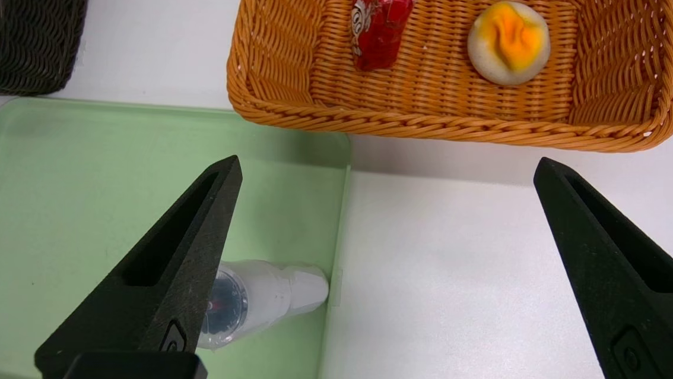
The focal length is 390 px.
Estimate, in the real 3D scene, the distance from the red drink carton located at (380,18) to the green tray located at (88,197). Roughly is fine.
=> ~32 cm
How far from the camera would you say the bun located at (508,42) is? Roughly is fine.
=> ~28 cm
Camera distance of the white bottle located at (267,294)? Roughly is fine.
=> ~20 cm
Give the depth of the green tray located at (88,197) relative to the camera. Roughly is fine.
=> ~38 cm
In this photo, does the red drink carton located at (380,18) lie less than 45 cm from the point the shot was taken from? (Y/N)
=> Y
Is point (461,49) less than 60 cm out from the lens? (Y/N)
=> Y
